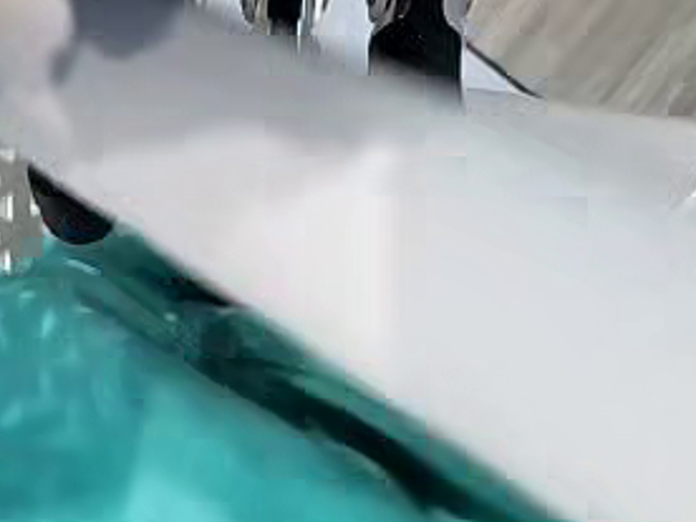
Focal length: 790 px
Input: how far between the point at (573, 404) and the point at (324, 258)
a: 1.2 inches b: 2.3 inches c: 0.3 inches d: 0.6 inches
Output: a: 1.2 inches
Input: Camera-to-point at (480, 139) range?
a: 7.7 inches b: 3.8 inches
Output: b: 3.8 inches
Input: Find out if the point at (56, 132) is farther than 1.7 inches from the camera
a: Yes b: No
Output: a: Yes
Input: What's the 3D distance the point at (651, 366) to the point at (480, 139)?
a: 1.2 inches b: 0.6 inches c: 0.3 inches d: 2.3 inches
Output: a: 1.2 inches
